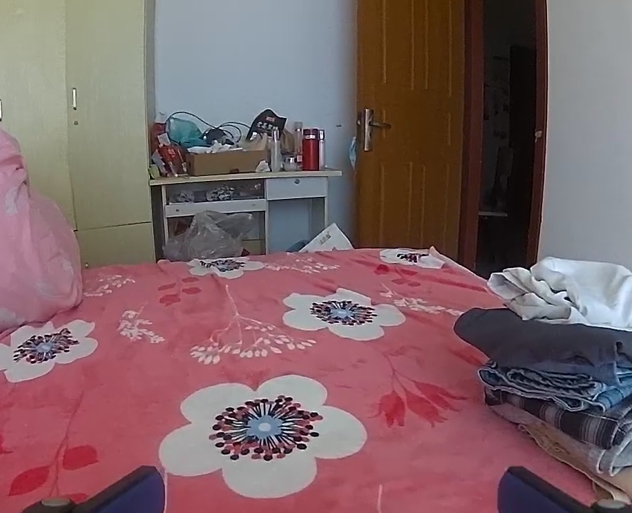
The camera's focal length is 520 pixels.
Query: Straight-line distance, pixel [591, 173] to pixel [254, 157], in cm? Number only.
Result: 141.9
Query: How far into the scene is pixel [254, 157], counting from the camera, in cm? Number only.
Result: 230.4
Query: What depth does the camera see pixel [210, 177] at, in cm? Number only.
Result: 220.7
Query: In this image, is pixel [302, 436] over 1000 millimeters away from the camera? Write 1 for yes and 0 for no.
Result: 0
